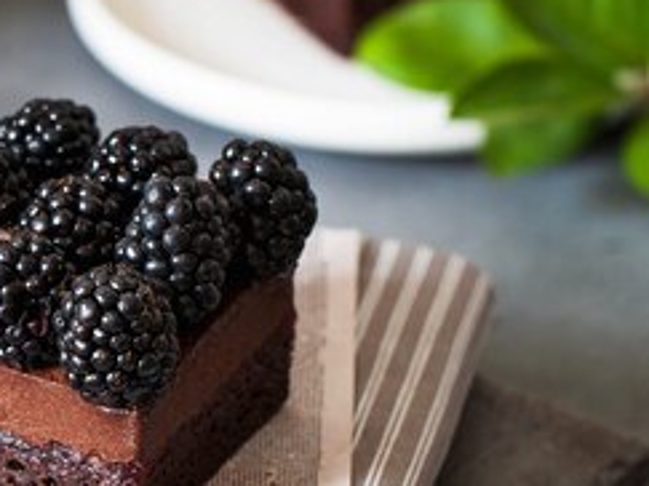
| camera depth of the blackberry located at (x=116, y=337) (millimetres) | 802 |
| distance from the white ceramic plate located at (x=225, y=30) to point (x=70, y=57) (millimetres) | 45 |
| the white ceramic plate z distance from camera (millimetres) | 1131 |
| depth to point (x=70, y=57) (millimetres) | 1143 |
